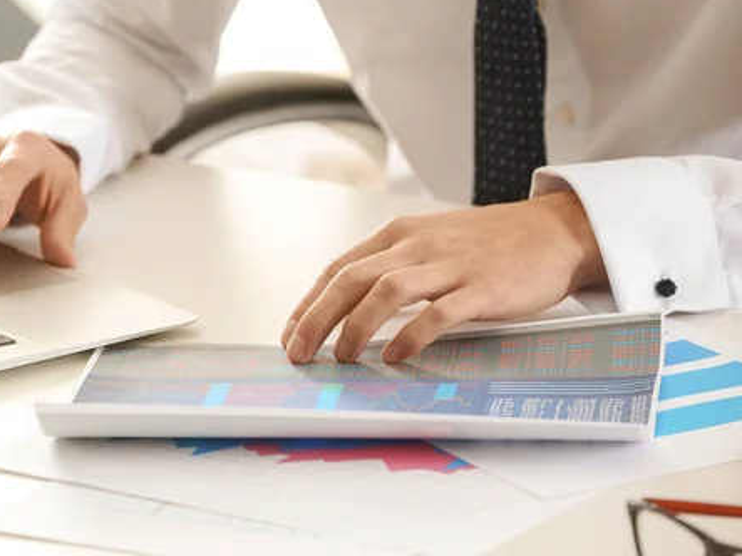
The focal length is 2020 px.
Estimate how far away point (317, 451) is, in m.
0.87
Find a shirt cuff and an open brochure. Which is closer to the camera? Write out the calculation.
Shirt cuff: pixel (649, 231), depth ≈ 106.5 cm
Open brochure: pixel (384, 394), depth ≈ 89.3 cm
Compare the depths: 89.3 < 106.5
Answer: open brochure
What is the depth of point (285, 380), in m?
0.92
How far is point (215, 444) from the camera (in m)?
0.88
